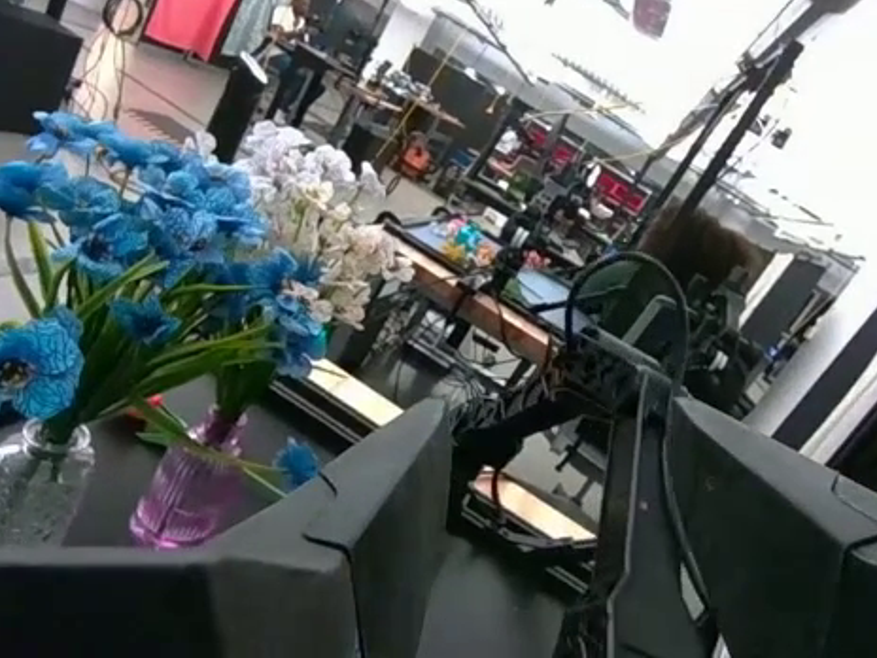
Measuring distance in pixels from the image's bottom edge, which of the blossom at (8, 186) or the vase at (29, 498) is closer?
the vase

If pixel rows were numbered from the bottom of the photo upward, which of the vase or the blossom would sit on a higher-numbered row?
the blossom

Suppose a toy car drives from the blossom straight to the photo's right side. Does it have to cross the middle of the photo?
yes

